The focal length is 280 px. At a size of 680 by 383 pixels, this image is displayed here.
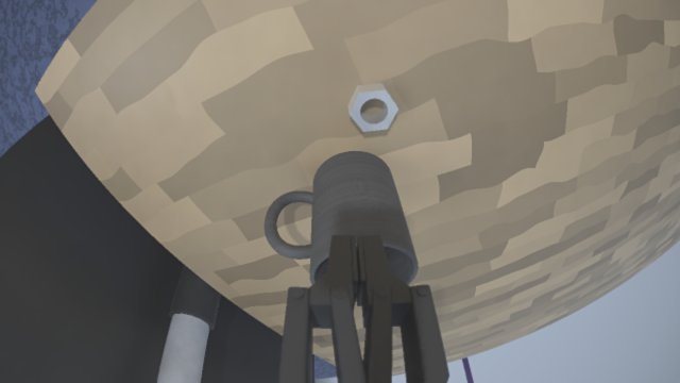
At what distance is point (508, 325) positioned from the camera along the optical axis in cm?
59.4

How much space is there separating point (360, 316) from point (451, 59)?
0.417 m

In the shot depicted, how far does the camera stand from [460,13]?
0.540ft

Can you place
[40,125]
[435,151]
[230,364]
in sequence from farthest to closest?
1. [230,364]
2. [40,125]
3. [435,151]

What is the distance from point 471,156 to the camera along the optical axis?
249 mm

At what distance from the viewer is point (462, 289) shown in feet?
1.379

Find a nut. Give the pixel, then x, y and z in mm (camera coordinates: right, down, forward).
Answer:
[376, 118], at (28, -57, 212)

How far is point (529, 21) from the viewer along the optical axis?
16.3 cm

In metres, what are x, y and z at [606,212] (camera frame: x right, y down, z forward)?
(0.457, 0.036, 0.327)

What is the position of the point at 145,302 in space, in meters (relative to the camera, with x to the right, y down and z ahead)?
(-0.381, 0.217, 0.426)

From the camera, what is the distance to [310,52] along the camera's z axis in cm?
18.4

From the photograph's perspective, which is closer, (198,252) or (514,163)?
(514,163)

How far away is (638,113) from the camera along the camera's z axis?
20.7cm

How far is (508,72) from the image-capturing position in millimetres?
194

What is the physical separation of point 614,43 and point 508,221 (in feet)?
0.839

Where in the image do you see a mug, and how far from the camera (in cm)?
(349, 210), 18.6 cm

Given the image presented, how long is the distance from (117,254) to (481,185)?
1.963ft

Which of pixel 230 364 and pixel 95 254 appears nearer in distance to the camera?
pixel 95 254

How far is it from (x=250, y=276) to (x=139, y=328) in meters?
0.291
